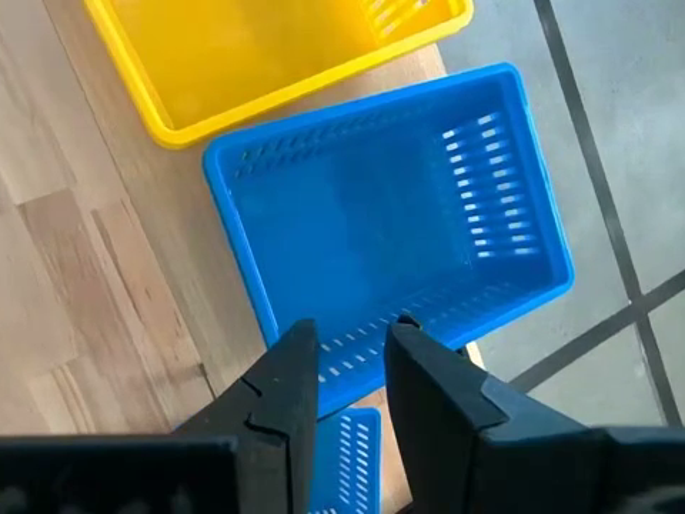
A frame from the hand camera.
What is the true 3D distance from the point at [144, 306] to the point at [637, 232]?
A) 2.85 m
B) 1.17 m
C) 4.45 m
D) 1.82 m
D) 1.82 m
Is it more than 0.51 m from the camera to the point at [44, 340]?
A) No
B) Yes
A) No
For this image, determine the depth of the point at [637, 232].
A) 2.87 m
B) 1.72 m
B) 1.72 m
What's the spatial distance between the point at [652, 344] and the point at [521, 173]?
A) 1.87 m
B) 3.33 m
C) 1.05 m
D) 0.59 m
A) 1.87 m
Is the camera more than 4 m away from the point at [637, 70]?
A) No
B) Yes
A) No
